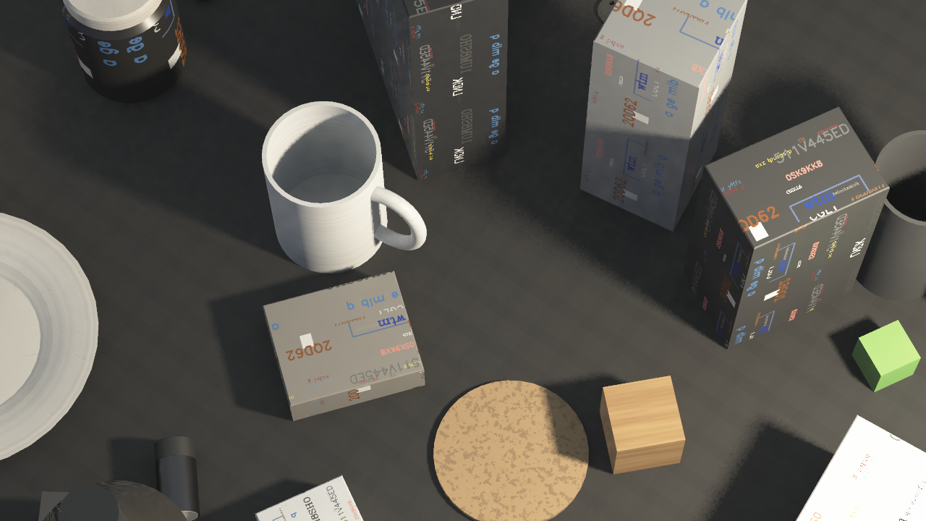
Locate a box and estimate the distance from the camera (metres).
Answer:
[657,102], 1.365 metres

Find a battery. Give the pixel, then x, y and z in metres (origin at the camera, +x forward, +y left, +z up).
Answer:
(178, 473), at (1.412, 0.180, -0.134)

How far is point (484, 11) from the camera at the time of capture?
1.348 metres

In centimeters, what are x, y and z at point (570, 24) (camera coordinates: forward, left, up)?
(157.5, -7.6, 16.6)

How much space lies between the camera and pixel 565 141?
5.042ft

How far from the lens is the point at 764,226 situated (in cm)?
133.4

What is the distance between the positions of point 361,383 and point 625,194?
0.221 m

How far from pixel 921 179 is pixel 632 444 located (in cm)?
26.4

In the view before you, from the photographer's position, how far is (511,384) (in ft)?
4.786

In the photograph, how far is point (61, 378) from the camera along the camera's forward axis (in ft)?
4.771

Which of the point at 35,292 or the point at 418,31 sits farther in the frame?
the point at 35,292

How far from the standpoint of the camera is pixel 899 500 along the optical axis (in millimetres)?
1348

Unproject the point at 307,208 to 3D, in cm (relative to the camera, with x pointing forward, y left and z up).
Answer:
(140.8, 9.8, 3.3)

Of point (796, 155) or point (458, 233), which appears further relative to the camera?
point (458, 233)

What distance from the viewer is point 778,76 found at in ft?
5.107

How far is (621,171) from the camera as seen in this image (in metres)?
1.468

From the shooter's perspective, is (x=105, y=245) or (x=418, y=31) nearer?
(x=418, y=31)

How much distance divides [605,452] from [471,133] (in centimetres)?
22.9

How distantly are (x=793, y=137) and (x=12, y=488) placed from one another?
54.3 centimetres
